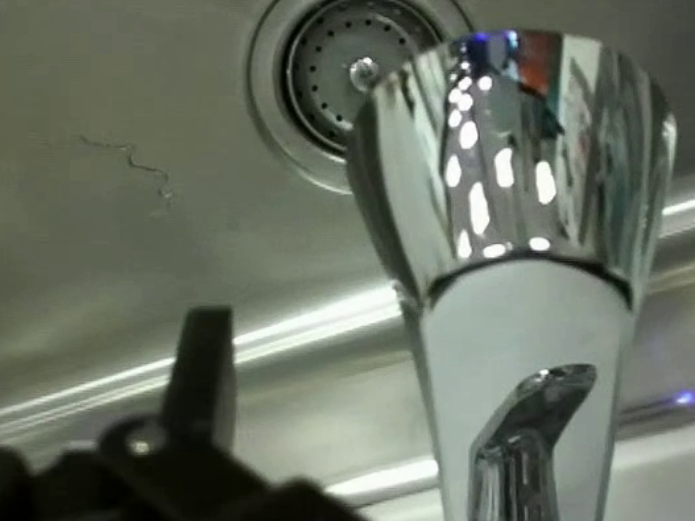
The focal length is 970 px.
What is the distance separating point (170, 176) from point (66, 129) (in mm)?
58

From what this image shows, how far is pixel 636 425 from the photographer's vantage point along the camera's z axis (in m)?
0.39

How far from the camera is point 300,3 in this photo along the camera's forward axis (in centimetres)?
46.1

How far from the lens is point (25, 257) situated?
52.5cm

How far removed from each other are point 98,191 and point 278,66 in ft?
0.39

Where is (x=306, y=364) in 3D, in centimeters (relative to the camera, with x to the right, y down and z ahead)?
(-2.2, 5.4, 50.6)

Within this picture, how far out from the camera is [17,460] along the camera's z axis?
4.33 inches

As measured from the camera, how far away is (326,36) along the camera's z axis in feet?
1.54

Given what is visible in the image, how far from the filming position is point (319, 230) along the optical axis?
20.12 inches

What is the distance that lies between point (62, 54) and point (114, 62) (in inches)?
1.02

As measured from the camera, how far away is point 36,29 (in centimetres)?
47.1

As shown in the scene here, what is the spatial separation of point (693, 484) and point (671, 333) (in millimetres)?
70

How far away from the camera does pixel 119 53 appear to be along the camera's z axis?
18.69 inches

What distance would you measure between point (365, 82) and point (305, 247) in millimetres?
95

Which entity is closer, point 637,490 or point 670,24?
point 637,490

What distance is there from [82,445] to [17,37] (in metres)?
0.22

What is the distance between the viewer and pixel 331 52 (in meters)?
0.47

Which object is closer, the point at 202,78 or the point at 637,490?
the point at 637,490

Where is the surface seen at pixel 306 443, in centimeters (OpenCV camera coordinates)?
(-2.1, 9.1, 48.1)

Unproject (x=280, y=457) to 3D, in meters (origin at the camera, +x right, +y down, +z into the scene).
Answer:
(-0.034, 0.097, 0.479)
